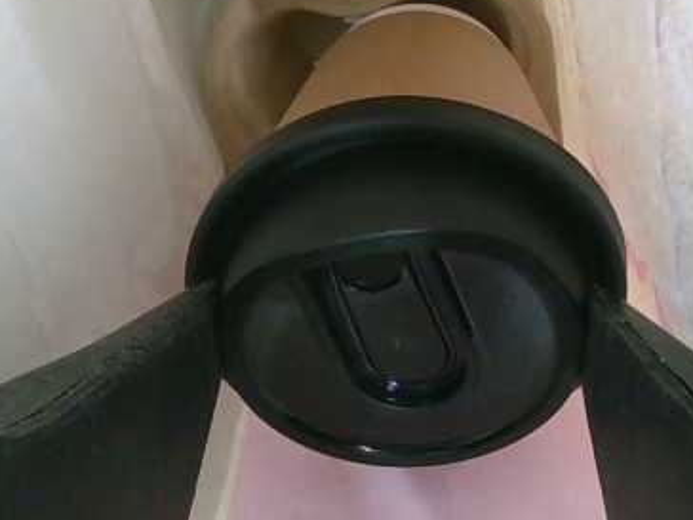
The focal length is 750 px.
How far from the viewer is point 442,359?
5.83 inches

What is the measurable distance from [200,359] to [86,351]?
2.9 centimetres

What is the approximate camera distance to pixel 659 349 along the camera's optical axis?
103mm

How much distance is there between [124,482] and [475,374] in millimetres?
69

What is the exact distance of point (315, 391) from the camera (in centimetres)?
15.4

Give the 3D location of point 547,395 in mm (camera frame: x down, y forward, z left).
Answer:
(27, 148, -40)

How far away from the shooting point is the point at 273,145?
0.140 meters

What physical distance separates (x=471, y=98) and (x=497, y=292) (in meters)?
0.037

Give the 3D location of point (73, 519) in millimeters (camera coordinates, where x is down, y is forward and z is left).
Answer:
(30, 93, 32)

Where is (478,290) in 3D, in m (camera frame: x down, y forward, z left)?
(0.005, 0.135, -0.024)

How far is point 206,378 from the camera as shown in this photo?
142 millimetres

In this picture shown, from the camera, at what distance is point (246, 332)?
0.145m

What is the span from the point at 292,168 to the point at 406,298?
32 mm

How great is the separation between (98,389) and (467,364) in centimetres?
7.2

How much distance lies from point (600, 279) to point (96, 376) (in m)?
0.092

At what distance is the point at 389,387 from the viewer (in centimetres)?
15.5

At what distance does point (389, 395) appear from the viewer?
154 millimetres

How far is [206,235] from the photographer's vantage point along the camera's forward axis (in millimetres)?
148
